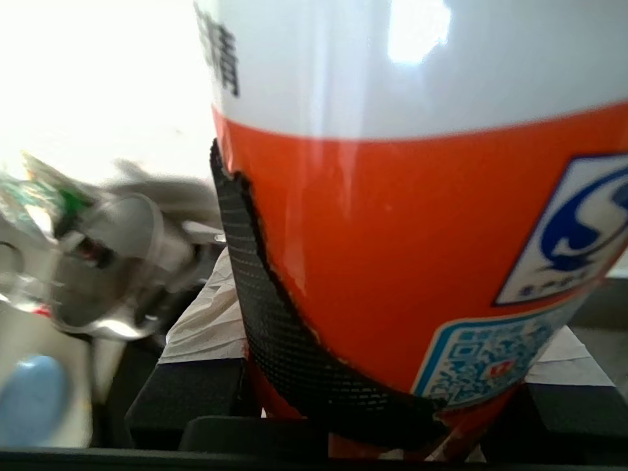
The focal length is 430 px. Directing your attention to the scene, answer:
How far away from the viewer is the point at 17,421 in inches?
27.09

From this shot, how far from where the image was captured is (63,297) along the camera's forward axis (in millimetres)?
626

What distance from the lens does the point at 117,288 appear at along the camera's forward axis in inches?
23.71

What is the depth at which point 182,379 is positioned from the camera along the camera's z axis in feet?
0.271

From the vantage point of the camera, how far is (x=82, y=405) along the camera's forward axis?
2.171 ft

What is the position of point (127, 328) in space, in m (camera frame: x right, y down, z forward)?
(-0.265, 0.132, 0.603)

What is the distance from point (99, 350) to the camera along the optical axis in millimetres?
709

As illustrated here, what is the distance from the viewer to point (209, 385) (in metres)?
0.081

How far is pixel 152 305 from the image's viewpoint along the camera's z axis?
614 millimetres

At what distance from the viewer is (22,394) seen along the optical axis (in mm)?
714
